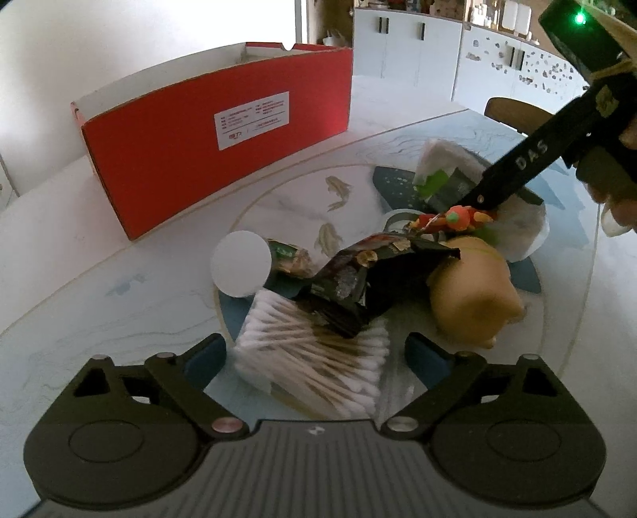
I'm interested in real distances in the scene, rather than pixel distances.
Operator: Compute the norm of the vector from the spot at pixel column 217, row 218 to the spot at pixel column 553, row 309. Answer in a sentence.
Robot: Measured in 3D, the distance from the spot at pixel column 217, row 218 to the spot at pixel column 553, row 309 is 27.0 centimetres.
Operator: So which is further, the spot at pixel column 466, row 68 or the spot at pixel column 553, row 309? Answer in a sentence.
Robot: Of the pair the spot at pixel column 466, row 68 and the spot at pixel column 553, row 309, the one farther out is the spot at pixel column 466, row 68.
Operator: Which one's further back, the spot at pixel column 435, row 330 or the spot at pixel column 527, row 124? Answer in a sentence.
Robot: Between the spot at pixel column 435, row 330 and the spot at pixel column 527, row 124, the greater distance from the camera belongs to the spot at pixel column 527, row 124.
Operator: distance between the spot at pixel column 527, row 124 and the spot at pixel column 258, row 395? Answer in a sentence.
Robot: The 3D distance between the spot at pixel column 527, row 124 and the spot at pixel column 258, row 395 comes to 73.5 centimetres.
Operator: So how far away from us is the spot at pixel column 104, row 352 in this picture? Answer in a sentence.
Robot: From the look of it, the spot at pixel column 104, row 352 is 14.8 centimetres from the camera.
